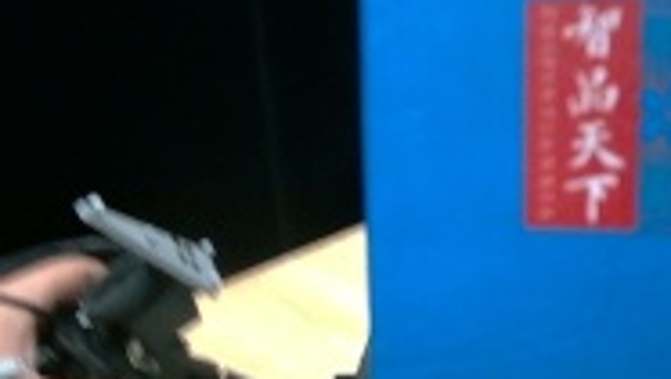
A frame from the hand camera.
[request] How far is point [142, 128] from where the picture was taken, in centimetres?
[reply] approximately 143.7 cm
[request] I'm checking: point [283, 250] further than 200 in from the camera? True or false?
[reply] false
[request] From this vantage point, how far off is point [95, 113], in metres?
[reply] approximately 1.381 m
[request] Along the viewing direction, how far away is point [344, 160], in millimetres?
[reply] approximately 1731 mm
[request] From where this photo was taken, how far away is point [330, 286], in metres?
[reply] approximately 0.627 m
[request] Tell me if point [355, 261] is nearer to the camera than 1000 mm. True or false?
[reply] true
